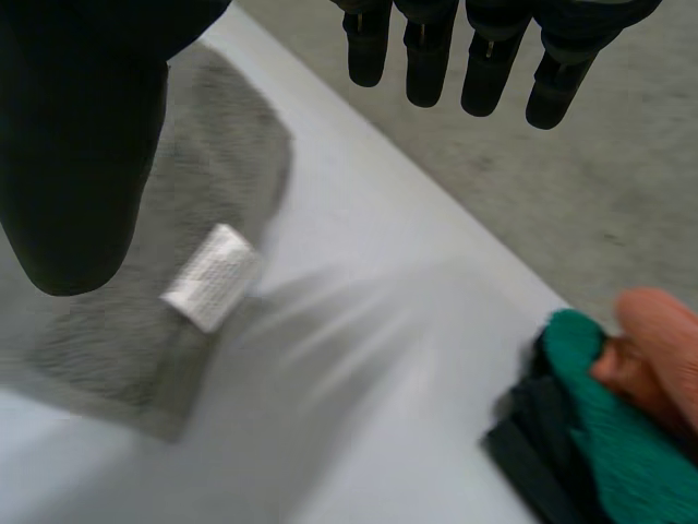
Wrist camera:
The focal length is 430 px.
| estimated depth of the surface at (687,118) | 52.6 cm |
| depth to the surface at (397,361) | 29.7 cm |
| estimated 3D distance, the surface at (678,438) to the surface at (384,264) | 23.3 cm |
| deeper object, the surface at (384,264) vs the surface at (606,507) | the surface at (384,264) |
